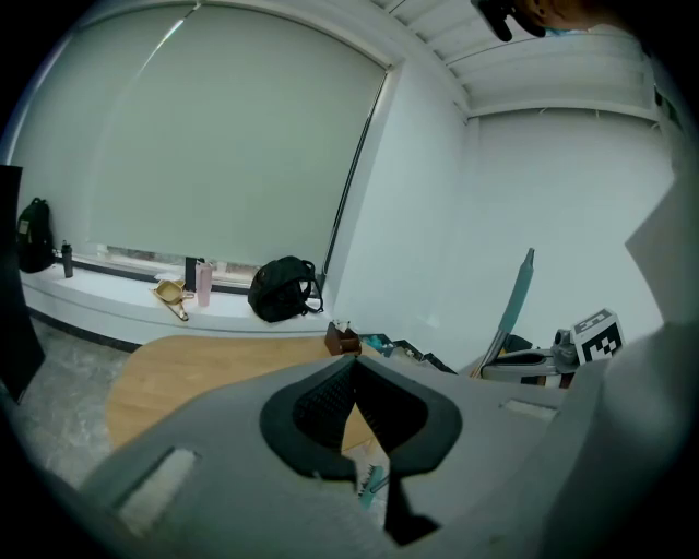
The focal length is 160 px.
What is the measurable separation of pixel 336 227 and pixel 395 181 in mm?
519

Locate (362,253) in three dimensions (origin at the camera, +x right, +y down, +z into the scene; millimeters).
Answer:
(69, -147, 1054)

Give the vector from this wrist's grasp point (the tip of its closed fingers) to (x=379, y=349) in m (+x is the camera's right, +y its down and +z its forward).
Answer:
(0.195, 0.475, 1.015)

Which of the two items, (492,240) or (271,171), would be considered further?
(492,240)

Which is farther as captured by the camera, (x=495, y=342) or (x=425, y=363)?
(x=425, y=363)

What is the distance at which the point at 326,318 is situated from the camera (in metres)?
1.096

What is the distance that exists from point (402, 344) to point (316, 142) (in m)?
1.939

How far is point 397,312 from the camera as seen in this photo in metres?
1.429

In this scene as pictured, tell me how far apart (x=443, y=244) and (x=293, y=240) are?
4.437 feet

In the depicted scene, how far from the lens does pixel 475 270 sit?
49.14 inches

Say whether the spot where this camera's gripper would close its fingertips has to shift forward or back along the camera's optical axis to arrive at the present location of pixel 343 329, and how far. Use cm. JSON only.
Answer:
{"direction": "forward", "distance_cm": 57.1}

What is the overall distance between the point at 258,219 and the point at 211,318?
625mm

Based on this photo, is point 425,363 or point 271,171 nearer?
point 271,171

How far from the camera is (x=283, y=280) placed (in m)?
0.803

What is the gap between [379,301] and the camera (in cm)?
126.9

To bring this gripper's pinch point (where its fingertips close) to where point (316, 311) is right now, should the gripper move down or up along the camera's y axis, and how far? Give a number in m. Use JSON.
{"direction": "down", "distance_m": 0.186}

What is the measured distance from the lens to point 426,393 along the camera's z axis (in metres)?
0.060

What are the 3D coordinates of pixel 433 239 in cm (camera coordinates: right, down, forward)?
(72.5, -32.9, 136.4)

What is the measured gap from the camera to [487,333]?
109.6 cm

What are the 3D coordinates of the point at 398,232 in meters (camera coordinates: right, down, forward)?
(0.336, -0.322, 1.142)

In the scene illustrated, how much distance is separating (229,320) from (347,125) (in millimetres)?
1474

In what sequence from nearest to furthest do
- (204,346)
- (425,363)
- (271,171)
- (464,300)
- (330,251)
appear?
1. (204,346)
2. (271,171)
3. (330,251)
4. (464,300)
5. (425,363)

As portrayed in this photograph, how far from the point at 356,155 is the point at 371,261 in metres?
0.786

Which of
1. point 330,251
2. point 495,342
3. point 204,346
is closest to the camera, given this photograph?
point 495,342

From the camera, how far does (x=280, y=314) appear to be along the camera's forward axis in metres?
0.877

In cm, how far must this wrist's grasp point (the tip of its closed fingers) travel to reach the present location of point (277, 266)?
86.6

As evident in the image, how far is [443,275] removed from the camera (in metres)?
1.498
